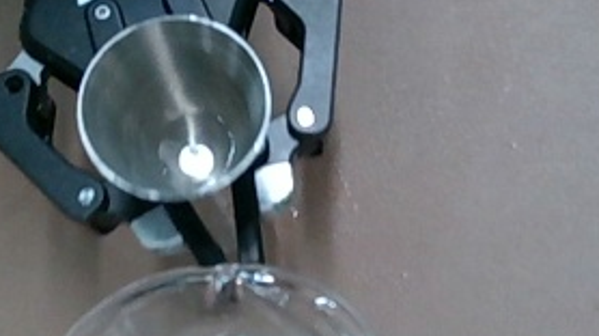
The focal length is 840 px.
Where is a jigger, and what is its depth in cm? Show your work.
Position in the image: (175, 87)
Edges: (78, 108), (270, 108)
Span in the image = 270 - 78 = 192 px
Actual span ≈ 4.9 cm
Distance = focal length × actual span / span in the image = 840 × 4.9 / 192 = 21.4 cm
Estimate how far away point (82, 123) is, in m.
0.21
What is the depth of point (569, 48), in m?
0.34
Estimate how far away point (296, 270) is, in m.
0.33
